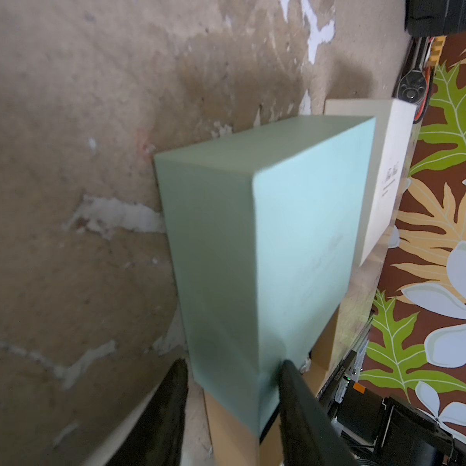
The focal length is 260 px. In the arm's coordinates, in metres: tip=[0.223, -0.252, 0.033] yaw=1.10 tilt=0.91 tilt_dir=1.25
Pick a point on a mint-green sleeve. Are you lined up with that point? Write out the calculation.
Mint-green sleeve: pixel (269, 251)
Going straight down, the gripper lands at: (235, 376)
Error right in the image ≈ -0.004 m
Error up in the image ≈ 0.053 m
Image right, in the arm's axes = (cos(yaw), sin(yaw)) = (cos(1.10), sin(1.10)) = (0.454, 0.891)
Image up, in the arm's axes = (-sin(yaw), cos(yaw)) = (-0.891, 0.454)
Move = error right * image right + error up * image up = -0.004 * (0.454, 0.891) + 0.053 * (-0.891, 0.454) = (-0.049, 0.020) m
Target = tip + move = (0.223, -0.252) + (-0.049, 0.020) = (0.174, -0.232) m
Length of the move = sqrt((-0.049)^2 + 0.020^2) = 0.053 m
Lined up (within 0.02 m)? 0.053 >= 0.02, so no
